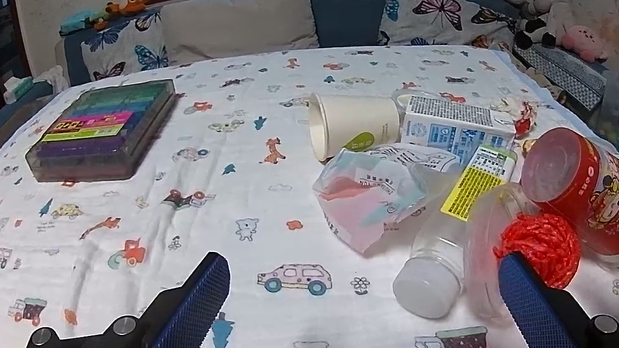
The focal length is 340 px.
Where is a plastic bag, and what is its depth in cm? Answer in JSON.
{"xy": [366, 192], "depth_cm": 26.4}
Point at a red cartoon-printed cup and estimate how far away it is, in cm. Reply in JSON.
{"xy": [568, 174], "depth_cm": 18.5}
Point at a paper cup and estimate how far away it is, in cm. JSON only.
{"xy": [341, 122], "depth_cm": 32.8}
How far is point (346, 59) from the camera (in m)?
0.623
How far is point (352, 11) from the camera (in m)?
1.310
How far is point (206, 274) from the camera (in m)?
0.094
